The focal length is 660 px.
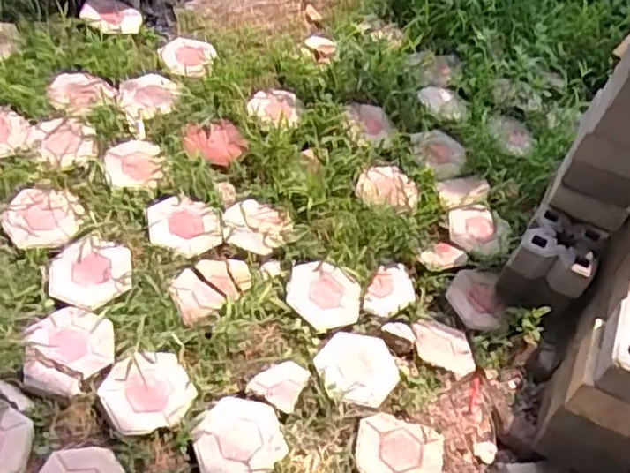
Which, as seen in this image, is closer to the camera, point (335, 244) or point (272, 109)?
point (335, 244)

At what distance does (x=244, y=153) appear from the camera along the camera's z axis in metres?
1.961

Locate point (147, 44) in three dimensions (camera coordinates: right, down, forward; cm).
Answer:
(-55.2, -63.3, 217.3)

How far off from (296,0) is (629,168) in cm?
150.6

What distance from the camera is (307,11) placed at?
8.183 feet

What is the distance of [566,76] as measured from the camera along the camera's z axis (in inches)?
91.99

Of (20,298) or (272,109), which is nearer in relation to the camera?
(20,298)

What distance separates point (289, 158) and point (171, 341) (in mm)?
670

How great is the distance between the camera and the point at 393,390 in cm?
161.4

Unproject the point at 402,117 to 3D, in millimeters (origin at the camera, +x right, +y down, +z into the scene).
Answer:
(282, -381, 2118)

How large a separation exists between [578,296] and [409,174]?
612 millimetres

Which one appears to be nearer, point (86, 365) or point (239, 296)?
point (86, 365)

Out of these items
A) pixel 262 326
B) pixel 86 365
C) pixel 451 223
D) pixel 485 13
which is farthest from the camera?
pixel 485 13

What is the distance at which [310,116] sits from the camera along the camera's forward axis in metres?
2.065

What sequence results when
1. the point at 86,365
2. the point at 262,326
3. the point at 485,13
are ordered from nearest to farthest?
the point at 86,365, the point at 262,326, the point at 485,13

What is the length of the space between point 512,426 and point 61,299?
3.731 ft

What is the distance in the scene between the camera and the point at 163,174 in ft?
6.053

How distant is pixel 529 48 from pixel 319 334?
1.372 m

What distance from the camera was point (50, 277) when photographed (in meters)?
1.646

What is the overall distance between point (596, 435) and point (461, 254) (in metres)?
0.640

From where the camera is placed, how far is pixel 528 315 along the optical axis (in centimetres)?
175.2

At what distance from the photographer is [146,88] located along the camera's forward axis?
2025mm

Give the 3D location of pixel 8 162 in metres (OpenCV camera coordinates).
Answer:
(-0.820, -0.197, 1.762)
